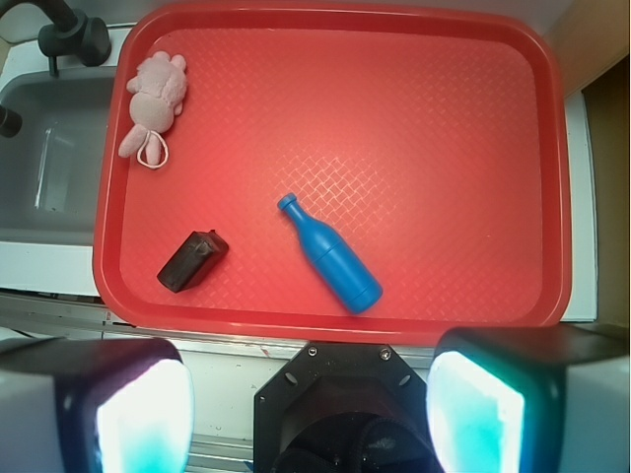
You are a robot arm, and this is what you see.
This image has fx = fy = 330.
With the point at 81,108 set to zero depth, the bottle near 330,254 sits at -50 millimeters.
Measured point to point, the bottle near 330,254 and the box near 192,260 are 110 millimeters apart.
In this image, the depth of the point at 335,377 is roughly 264 millimeters.
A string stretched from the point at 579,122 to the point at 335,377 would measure 343 millimeters.
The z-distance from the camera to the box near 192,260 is 252 millimeters.
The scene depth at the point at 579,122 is 299 millimeters.
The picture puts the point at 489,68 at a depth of 305 millimeters.
